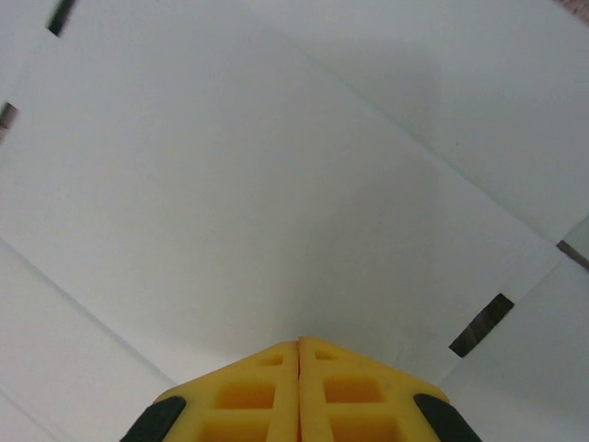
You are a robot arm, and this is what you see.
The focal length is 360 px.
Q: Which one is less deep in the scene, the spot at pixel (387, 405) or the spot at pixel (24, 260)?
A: the spot at pixel (387, 405)
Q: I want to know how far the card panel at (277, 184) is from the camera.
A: 10.4 cm
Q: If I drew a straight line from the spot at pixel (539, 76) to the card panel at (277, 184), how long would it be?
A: 7.6 cm
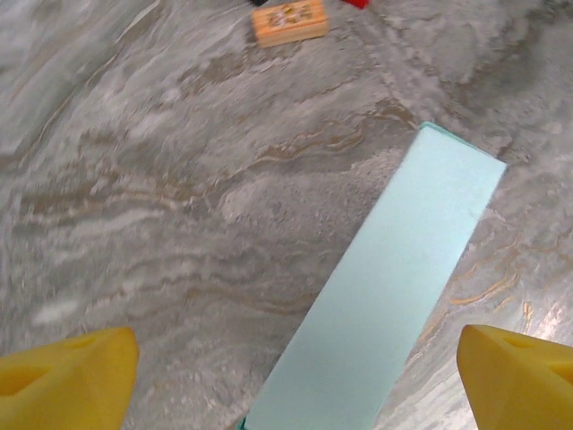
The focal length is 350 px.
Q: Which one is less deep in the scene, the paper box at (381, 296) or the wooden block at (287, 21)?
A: the paper box
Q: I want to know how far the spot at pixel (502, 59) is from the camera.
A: 28.8 cm
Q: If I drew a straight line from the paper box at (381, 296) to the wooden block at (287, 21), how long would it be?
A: 24.9 cm
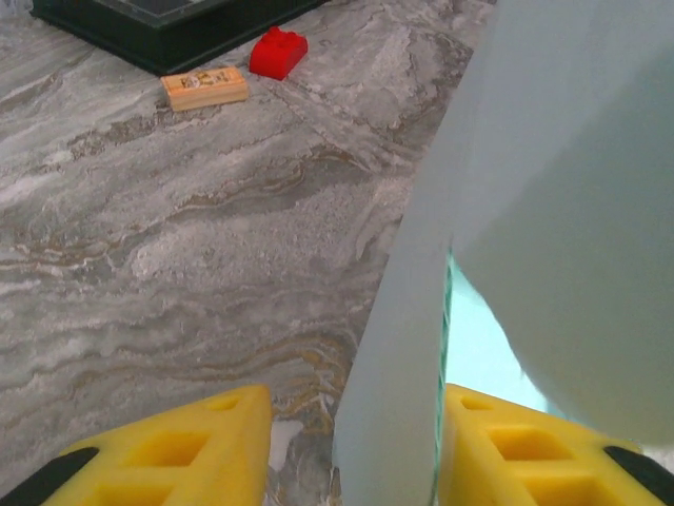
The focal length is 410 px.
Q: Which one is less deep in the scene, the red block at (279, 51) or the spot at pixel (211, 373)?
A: the spot at pixel (211, 373)
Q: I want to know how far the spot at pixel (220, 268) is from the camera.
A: 23.1 cm
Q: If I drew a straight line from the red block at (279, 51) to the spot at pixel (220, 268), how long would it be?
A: 22.2 cm
